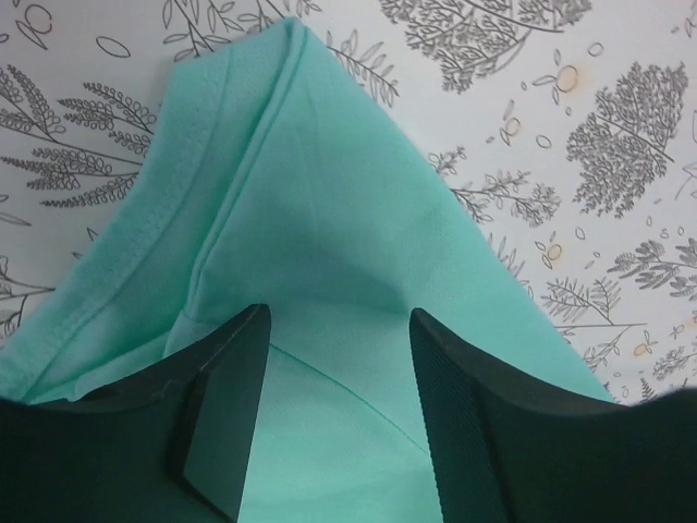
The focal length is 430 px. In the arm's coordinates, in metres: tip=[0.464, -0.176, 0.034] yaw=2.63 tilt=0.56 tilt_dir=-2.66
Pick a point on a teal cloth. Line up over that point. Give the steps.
Teal cloth: pixel (281, 195)
Going straight down, the gripper lands at: (326, 302)
Gap right in the image ≈ -0.015 m
Gap up in the image ≈ 0.042 m
Image right, in the arm's axes = (cos(yaw), sin(yaw)) = (cos(2.63), sin(2.63)) = (-0.872, 0.490)
Image up, in the arm's axes = (-sin(yaw), cos(yaw)) = (-0.490, -0.872)
Move = gap right × image right + gap up × image up = -0.015 × (-0.872, 0.490) + 0.042 × (-0.490, -0.872) = (-0.008, -0.044) m
Goal = tip + move = (0.464, -0.176) + (-0.008, -0.044) = (0.456, -0.220) m
Length of the move = √((-0.008)² + (-0.044)²) = 0.045 m
Lined up before the move (within 0.02 m)? 0.045 ≥ 0.02, so no
